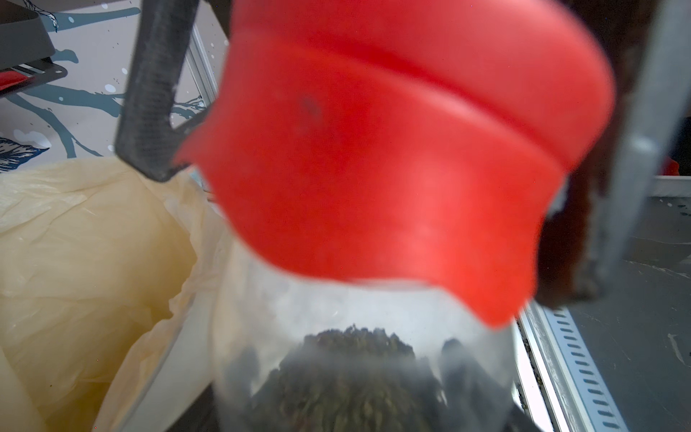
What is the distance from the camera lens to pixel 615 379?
0.339m

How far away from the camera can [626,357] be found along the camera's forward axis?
1.175 ft

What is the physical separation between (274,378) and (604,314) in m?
0.568

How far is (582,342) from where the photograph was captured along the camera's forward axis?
373mm

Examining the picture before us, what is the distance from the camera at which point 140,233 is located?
244 mm

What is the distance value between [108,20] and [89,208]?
1.642 ft

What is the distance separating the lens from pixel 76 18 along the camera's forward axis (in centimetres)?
43.7

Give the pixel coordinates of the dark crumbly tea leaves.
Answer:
(347, 381)

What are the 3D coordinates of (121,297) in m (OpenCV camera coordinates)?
(-0.250, 0.090, 0.272)

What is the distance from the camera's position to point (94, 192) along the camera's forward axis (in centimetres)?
21.7

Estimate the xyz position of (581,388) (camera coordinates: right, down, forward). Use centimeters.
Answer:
(32.7, 22.9, 33.4)

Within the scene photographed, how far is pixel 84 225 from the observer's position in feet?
0.745

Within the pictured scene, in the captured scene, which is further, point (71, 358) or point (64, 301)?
point (71, 358)

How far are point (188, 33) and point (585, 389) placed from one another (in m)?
0.536

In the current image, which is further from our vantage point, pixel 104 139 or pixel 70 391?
pixel 104 139

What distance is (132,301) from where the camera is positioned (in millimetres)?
283

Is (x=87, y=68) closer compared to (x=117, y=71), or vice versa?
(x=87, y=68)

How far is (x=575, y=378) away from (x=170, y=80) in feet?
1.735
